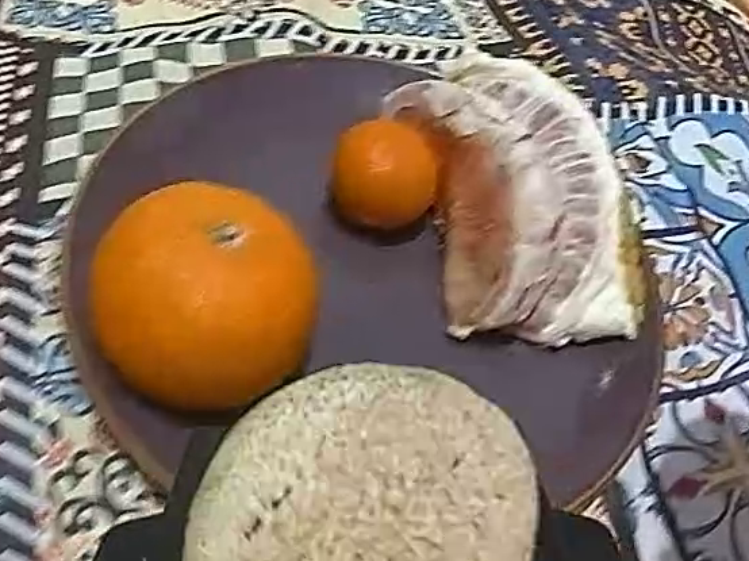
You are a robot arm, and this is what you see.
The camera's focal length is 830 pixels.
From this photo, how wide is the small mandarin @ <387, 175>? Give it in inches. 1.5 inches.
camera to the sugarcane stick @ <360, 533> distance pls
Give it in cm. 8.7 centimeters.
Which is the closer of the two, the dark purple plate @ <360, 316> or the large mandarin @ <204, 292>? The large mandarin.
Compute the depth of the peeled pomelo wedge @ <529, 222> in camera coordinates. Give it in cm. 25.5 centimeters.
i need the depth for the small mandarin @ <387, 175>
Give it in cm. 27.2 centimeters.
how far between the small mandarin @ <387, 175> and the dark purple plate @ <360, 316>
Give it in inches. 1.9 inches.
